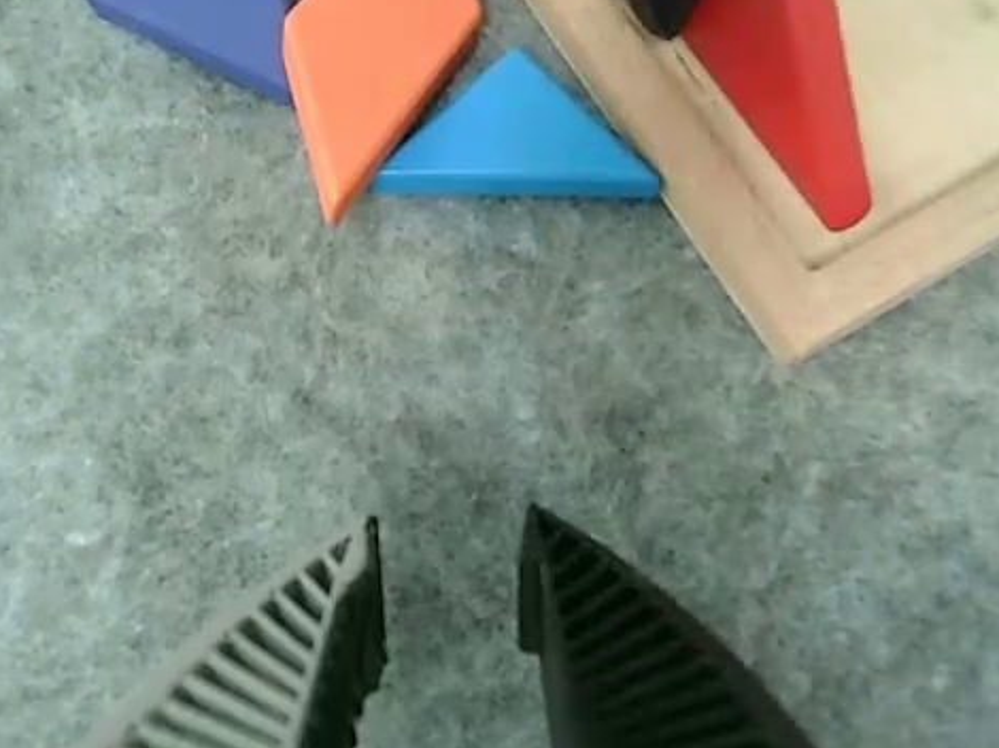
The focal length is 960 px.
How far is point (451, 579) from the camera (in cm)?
14.8
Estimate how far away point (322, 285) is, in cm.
16.1
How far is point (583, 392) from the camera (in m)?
0.154
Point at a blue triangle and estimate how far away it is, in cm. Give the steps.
Pixel: (511, 141)
Edges: (515, 194), (518, 50)
Apparent span = sqrt((518 - 515)^2 + (194 - 50)^2) = 144 px
Actual span: about 2.4 cm
Distance from the camera = focal length * actual span / apparent span = 960 * 2.4 / 144 = 16.0 cm
